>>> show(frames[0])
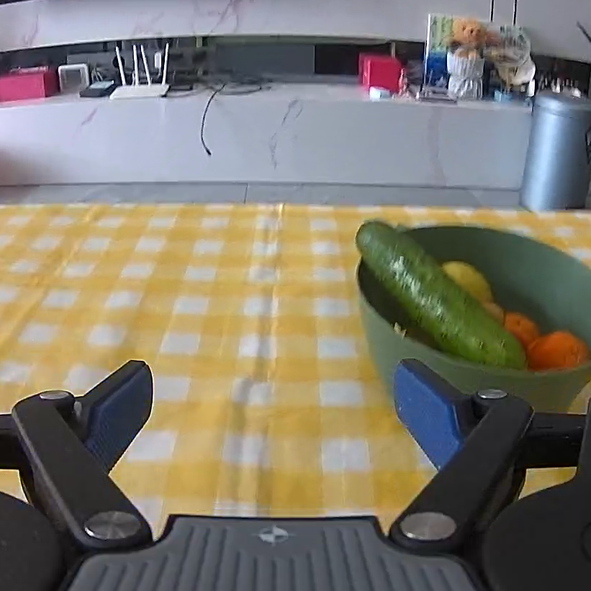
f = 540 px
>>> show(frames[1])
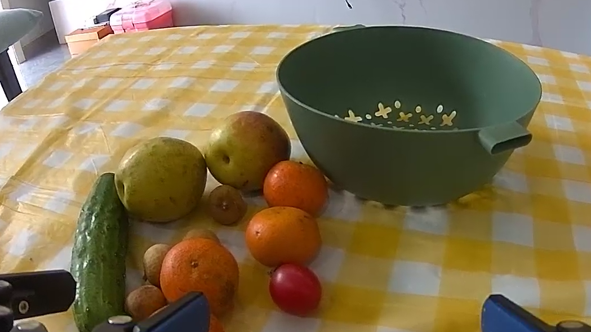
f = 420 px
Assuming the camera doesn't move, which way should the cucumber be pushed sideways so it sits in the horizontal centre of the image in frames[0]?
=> left
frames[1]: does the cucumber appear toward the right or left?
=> left
